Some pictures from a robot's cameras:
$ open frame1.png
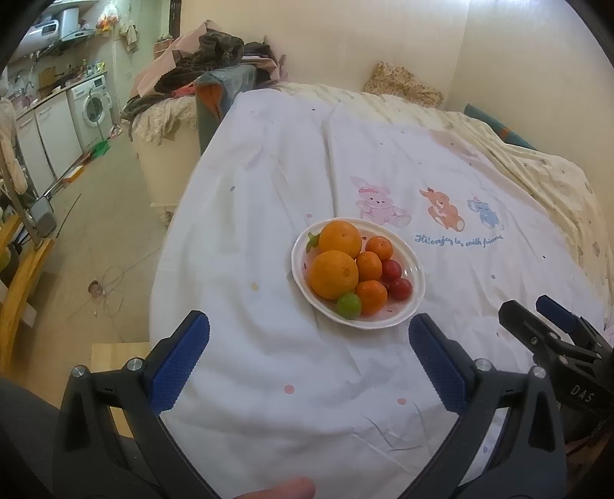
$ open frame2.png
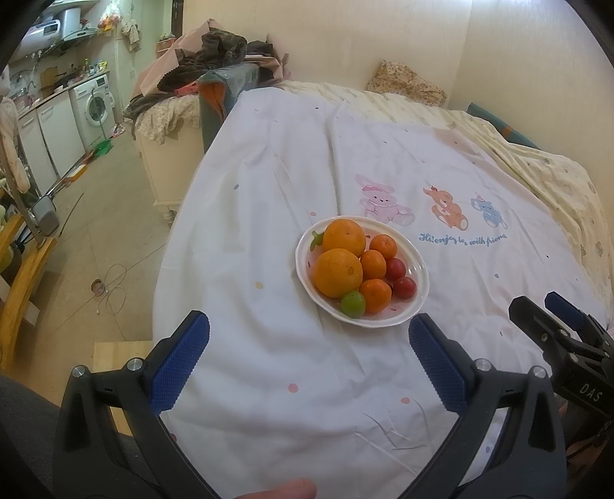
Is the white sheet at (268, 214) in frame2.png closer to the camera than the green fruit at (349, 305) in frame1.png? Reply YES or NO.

NO

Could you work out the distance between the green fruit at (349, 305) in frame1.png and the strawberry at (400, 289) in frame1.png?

About 3.4 inches

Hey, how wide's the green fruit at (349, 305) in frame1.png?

About 1.2 inches

